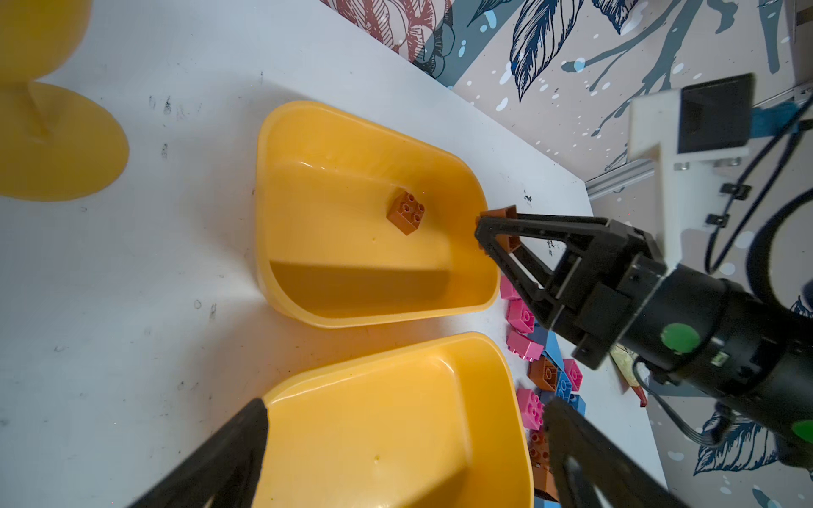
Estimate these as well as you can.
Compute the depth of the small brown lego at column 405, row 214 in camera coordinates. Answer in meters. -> 0.308 m
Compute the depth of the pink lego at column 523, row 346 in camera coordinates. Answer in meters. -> 0.380 m
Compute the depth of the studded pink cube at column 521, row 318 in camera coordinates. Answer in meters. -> 0.390 m
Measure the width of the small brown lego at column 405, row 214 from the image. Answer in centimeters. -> 3.7 cm
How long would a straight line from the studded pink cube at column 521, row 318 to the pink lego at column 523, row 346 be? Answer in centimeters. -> 3.4 cm
